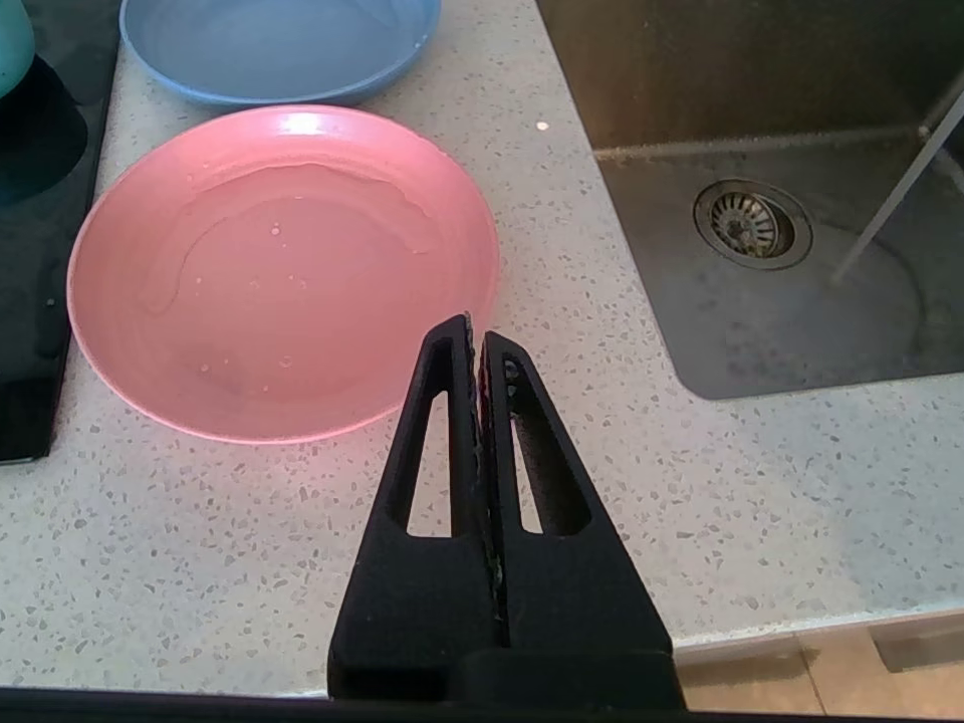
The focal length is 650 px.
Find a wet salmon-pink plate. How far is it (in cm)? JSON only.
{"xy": [284, 271], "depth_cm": 33.2}
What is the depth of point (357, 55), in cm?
41.8
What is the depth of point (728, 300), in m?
0.60
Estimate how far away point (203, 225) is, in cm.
34.5
